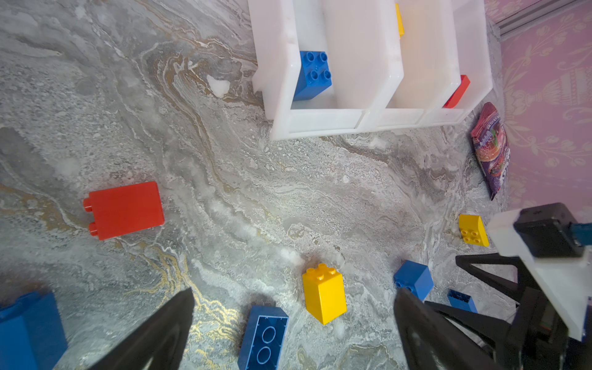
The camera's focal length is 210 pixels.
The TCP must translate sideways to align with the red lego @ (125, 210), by 12 centimetres left.
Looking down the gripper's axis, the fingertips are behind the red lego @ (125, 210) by 6 centimetres.
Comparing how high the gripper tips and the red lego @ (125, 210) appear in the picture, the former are lower.
